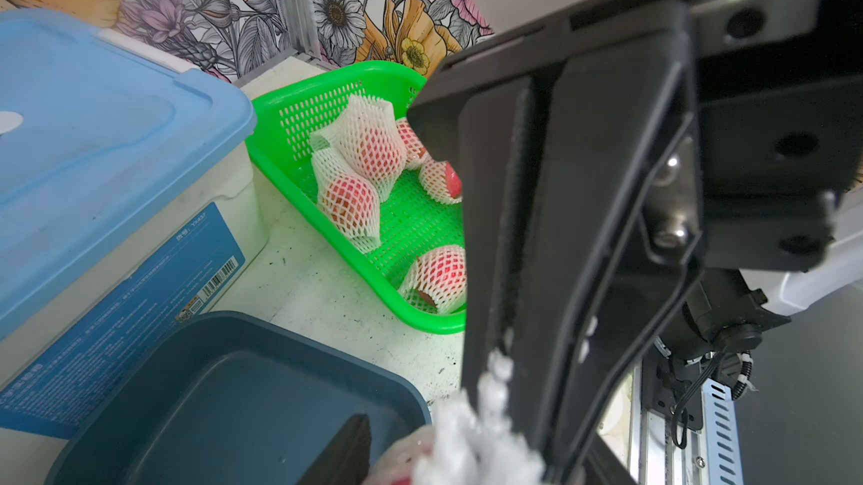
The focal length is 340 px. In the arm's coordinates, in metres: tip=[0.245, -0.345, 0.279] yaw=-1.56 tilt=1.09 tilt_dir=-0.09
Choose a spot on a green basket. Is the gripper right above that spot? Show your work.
Green basket: pixel (421, 225)
Where the gripper would land: (414, 478)
Error right in the picture: about -0.015 m, after correcting for the viewing angle (in raw pixels, the point is right of the landing spot)
Error up in the picture: about 0.280 m
Picture right, in the arm's axes = (cos(yaw), sin(yaw)) = (cos(-1.56), sin(-1.56)) = (0.011, -1.000)
Picture up, in the arm's axes = (-sin(yaw), cos(yaw)) = (1.000, 0.011)
Move = error right * picture right + error up * picture up = -0.015 * (0.011, -1.000) + 0.280 * (1.000, 0.011) = (0.280, 0.018) m
Target = tip + move = (0.245, -0.345) + (0.280, 0.018) = (0.525, -0.327) m
Length of the move = sqrt(0.280^2 + 0.018^2) = 0.281 m
Lined up (within 0.02 m)? 0.281 >= 0.02, so no
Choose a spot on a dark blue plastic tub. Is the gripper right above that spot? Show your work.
Dark blue plastic tub: pixel (178, 467)
Where the gripper would land: (414, 478)
Error right in the picture: about -0.200 m
Error up in the picture: about 0.006 m
Picture right, in the arm's axes = (cos(yaw), sin(yaw)) = (cos(-1.56), sin(-1.56)) = (0.011, -1.000)
Picture up, in the arm's axes = (-sin(yaw), cos(yaw)) = (1.000, 0.011)
Move = error right * picture right + error up * picture up = -0.200 * (0.011, -1.000) + 0.006 * (1.000, 0.011) = (0.004, 0.200) m
Target = tip + move = (0.245, -0.345) + (0.004, 0.200) = (0.249, -0.145) m
Length of the move = sqrt(0.004^2 + 0.200^2) = 0.200 m
Lined up (within 0.02 m)? 0.200 >= 0.02, so no
